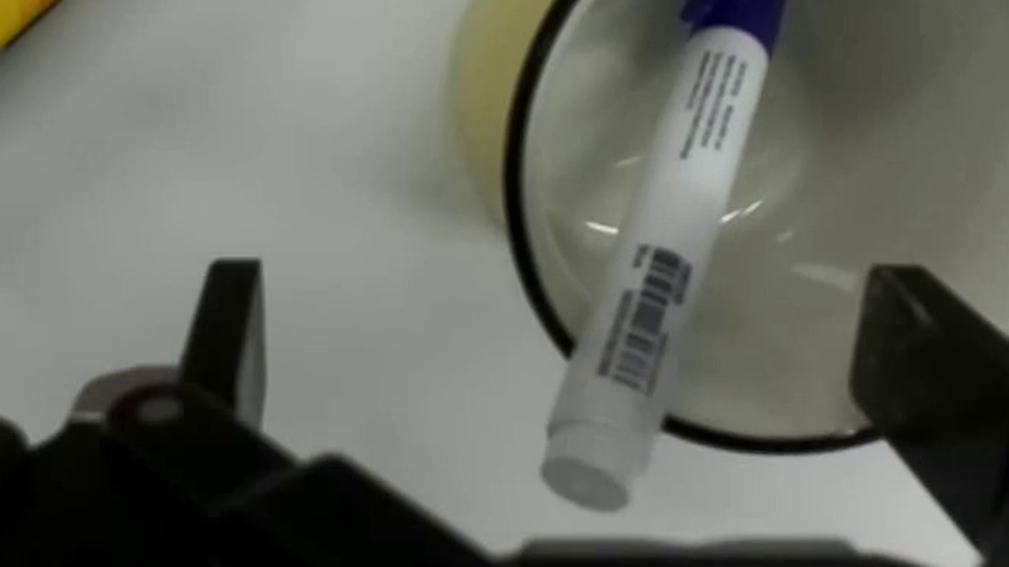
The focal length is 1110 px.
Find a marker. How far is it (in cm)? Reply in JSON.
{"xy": [604, 426], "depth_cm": 14.8}
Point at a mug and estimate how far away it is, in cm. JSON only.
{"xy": [946, 116], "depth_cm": 19.8}
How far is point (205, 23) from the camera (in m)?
0.238
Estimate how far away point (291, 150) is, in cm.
24.6
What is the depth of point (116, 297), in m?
0.252
